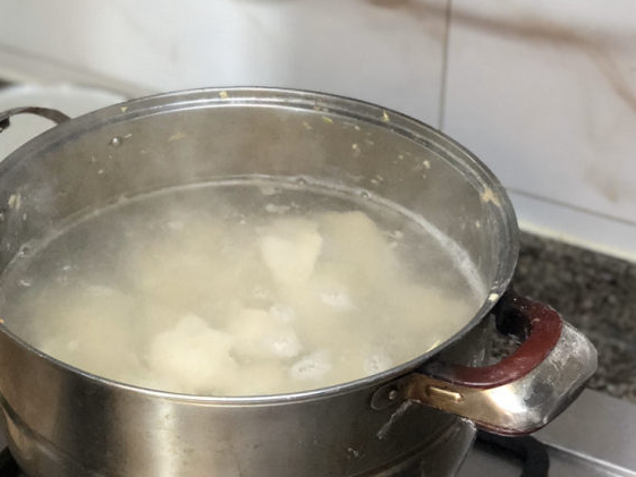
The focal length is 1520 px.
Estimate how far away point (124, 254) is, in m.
0.888
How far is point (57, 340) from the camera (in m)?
0.813
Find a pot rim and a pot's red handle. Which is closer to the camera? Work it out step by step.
Pot rim: pixel (256, 100), depth ≈ 87.9 cm
Pot's red handle: pixel (515, 375), depth ≈ 70.1 cm
Comparison: 70.1 < 87.9
Closer to the camera: pot's red handle
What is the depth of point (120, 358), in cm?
79.9
